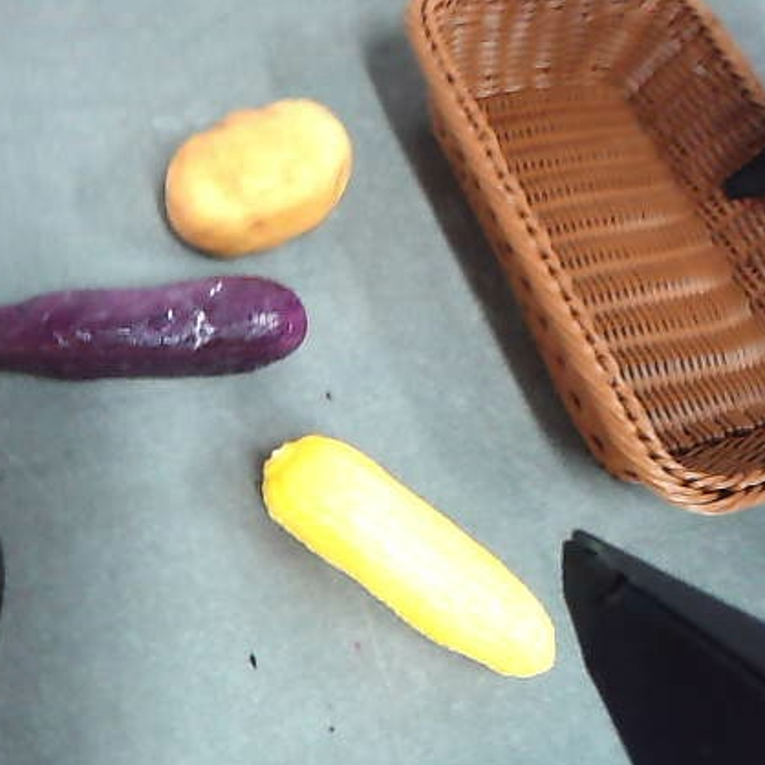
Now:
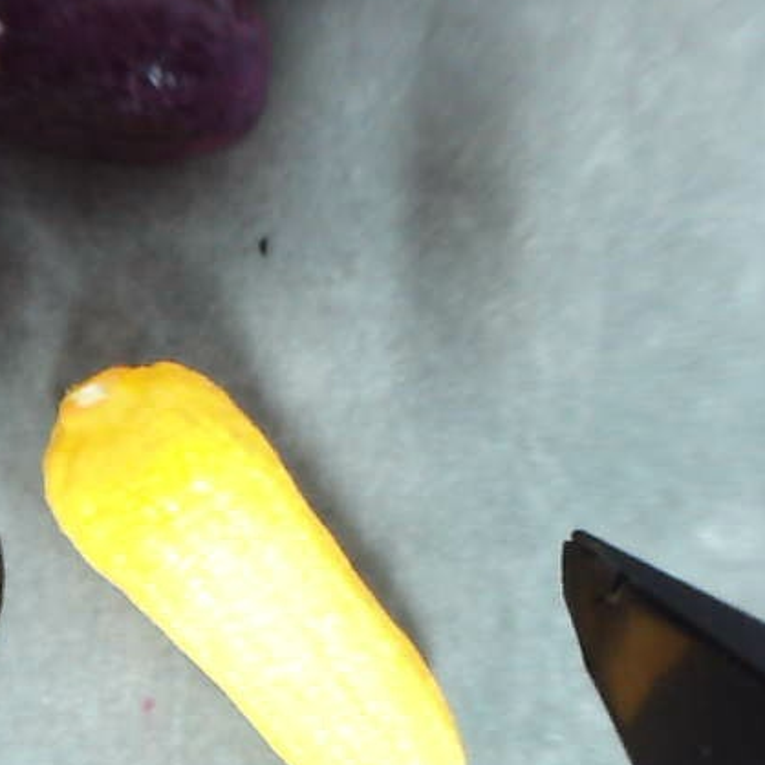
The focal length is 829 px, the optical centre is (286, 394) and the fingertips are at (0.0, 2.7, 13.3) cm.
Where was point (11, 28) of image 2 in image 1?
[208, 315]
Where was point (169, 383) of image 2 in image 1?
[312, 439]
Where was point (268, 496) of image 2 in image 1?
[390, 489]
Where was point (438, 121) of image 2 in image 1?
[388, 322]
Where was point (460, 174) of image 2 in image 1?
[408, 341]
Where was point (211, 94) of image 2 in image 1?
[287, 321]
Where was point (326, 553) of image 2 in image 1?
[434, 516]
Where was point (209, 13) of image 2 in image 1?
[277, 294]
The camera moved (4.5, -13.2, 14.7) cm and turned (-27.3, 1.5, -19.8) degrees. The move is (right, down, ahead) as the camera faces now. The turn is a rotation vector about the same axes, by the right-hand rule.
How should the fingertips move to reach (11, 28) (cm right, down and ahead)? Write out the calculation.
Match in image 1: (208, 315)
Lens distortion: small
Corrected for the turn = (208, 315) rotated by (27.3, -1.5, 19.8) degrees = (284, -164)
Shift in x = 284 - 11 = 273 px
Pixels from centre = 284 - 286 = -2 px
Depth = (focal length · move right - pixels from centre · move ahead) / shift = (829 · 4.5 - (-2) · 14.7) / 273 = (3730.5 - (-29.4)) / 273 = 3759.9 / 273 = 13.8 cm
Right of the camera = (x - centre x) · depth / focal length = (11 - 286) · 13.8 / 829 = -4.6 cm
Down from the camera = (y - centre y) · depth / focal length = (28 - 394) · 13.8 / 829 = -6.1 cm
Offset = (right, down, depth) - fingertips = (-4.6, -6.1, 13.8) - (0.0, 2.7, 13.3) = (-4.6, -8.8, 0.5) cm
If I closed now, would that point be between the fingertips? no
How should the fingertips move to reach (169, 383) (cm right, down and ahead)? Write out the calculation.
Match in image 1: (312, 439)
Lens distortion: small
Corrected for the turn = (312, 439) rotated by (27.3, -1.5, 19.8) degrees = (346, 34)
Shift in y = 34 - 383 = -349 px
Pixels from centre = 34 - 394 = -360 px
Depth = (focal length · move down - pixels from centre · move ahead) / shift = (829 · (-13.2) - (-360) · 14.7) / (-349) = (-10942.8 - (-5292)) / (-349) = -5650.8 / (-349) = 16.2 cm
Right of the camera = (x - centre x) · depth / focal length = (169 - 286) · 16.2 / 829 = -2.3 cm
Down from the camera = (y - centre y) · depth / focal length = (383 - 394) · 16.2 / 829 = -0.2 cm
Offset = (right, down, depth) - fingertips = (-2.3, -0.2, 16.2) - (0.0, 2.7, 13.3) = (-2.3, -2.9, 2.9) cm
If I closed now, would that point be between the fingertips? no
